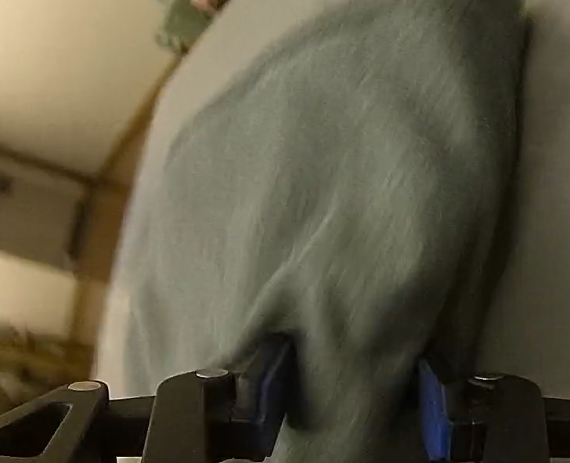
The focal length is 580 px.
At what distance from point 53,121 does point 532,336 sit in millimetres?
4355

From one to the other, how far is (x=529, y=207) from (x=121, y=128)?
13.045ft

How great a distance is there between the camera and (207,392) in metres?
0.096

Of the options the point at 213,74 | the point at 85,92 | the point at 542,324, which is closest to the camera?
the point at 542,324

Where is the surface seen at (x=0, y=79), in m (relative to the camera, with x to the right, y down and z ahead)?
(-1.924, -0.996, 3.540)

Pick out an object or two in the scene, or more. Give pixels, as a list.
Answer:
- garment [352, 160]

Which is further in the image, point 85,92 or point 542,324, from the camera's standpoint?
point 85,92

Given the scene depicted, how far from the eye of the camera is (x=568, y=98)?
0.527ft

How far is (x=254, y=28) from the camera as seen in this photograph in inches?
19.38

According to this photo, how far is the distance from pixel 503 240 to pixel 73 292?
425.8 centimetres

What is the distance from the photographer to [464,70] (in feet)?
0.470

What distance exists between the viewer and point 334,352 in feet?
0.429

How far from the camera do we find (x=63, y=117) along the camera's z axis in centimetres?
397.1

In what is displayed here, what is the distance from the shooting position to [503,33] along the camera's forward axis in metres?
0.156

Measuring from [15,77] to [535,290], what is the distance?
3.953m

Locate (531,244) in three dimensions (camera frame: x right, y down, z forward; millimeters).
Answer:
(71, 4, 161)

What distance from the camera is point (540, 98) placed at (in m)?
0.171
